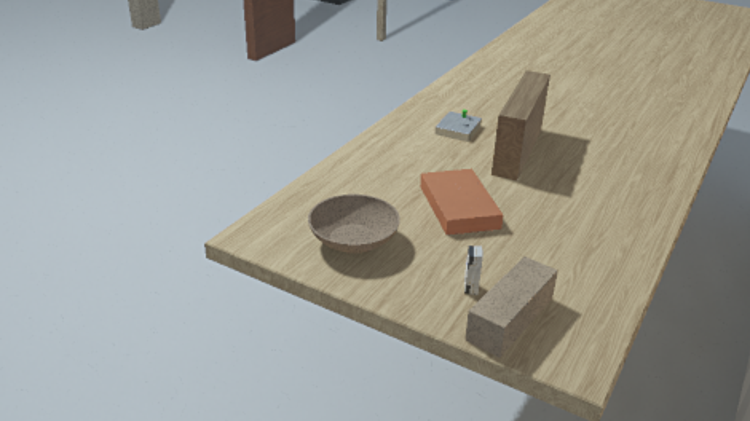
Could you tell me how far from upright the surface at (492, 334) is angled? around 0°
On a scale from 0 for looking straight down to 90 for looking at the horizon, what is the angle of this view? around 57°
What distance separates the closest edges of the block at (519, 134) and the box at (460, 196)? around 1.8 in
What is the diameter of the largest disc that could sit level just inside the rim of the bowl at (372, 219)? around 4.9 in
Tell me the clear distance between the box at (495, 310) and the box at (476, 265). around 1.3 in
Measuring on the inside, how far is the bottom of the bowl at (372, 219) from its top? around 1.3 in
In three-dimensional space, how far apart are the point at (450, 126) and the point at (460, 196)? around 10.4 in
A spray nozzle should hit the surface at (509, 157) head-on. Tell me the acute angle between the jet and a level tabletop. around 0°
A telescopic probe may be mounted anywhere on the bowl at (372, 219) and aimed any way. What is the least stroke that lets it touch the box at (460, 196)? around 2.8 in
